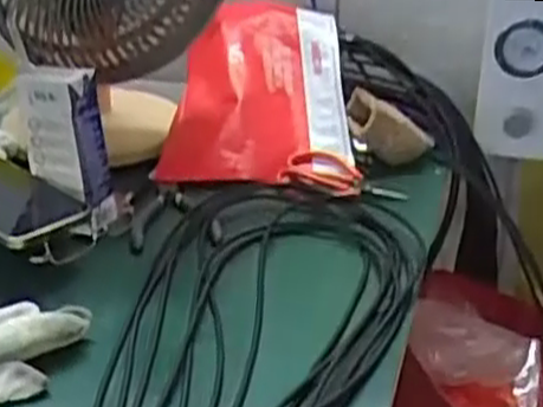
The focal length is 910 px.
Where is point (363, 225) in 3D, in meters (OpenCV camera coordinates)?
(0.075, 0.018, 0.746)

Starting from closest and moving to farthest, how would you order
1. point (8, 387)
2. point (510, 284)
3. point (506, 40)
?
point (8, 387) → point (506, 40) → point (510, 284)

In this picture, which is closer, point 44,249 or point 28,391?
point 28,391

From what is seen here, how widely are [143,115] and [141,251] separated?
369 millimetres

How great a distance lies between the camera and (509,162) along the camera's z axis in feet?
3.11

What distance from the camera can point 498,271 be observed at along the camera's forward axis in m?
1.05

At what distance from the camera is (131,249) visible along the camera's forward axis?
0.73 metres

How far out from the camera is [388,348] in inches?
23.82

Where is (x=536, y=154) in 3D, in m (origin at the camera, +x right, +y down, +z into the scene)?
(0.281, -0.052, 0.993)

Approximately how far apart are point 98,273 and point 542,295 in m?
0.64

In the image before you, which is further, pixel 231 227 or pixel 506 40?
pixel 506 40

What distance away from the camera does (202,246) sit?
2.383 ft

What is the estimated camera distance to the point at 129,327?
0.64m

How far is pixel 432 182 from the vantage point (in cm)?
85.6

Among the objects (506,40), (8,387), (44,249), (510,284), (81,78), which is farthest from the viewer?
(510,284)

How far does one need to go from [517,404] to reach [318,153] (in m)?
0.29

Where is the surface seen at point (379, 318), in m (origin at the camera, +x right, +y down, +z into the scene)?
(0.074, 0.080, 0.635)

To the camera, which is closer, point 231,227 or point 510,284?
point 231,227

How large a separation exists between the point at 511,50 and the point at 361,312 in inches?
15.49

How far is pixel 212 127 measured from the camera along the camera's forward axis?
821 mm

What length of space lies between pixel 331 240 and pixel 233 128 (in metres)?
0.21

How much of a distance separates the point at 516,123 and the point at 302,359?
0.39 m

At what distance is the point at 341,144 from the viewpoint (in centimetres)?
86.5
